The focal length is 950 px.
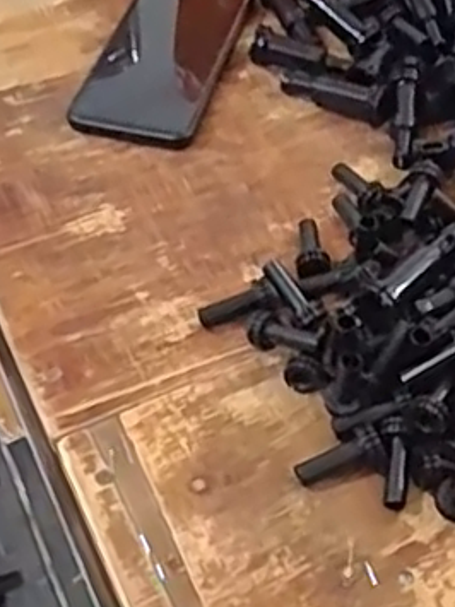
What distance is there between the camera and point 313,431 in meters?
0.439

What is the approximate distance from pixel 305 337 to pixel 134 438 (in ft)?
0.293

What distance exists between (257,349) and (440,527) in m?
0.120

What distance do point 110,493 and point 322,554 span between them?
95 mm

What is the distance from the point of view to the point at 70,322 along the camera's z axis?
47.7cm

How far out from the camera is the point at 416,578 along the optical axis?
39.6 centimetres

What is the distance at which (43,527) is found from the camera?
1.218m

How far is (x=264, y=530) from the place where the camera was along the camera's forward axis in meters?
0.410

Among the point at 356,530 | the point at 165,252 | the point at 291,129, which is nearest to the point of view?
the point at 356,530

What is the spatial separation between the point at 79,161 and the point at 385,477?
25.3 cm

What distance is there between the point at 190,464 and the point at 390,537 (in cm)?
9.3

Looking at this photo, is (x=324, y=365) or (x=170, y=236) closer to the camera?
(x=324, y=365)

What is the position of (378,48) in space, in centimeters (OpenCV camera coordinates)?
(9.5, -16.0, 58.3)

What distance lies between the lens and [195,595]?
39.7cm

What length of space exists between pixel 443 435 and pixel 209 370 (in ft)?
0.380

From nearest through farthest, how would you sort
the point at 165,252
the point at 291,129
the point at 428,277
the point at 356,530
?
the point at 356,530
the point at 428,277
the point at 165,252
the point at 291,129

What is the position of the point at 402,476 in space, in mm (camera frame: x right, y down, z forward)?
(76, 75, 413)

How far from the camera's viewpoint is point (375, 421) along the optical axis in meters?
0.426

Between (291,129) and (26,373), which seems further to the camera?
(291,129)

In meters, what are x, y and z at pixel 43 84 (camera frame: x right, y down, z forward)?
(-0.110, -0.132, 0.582)

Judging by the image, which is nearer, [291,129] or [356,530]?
[356,530]

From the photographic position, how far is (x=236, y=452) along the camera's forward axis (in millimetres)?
433

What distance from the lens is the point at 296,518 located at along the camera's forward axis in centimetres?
41.4
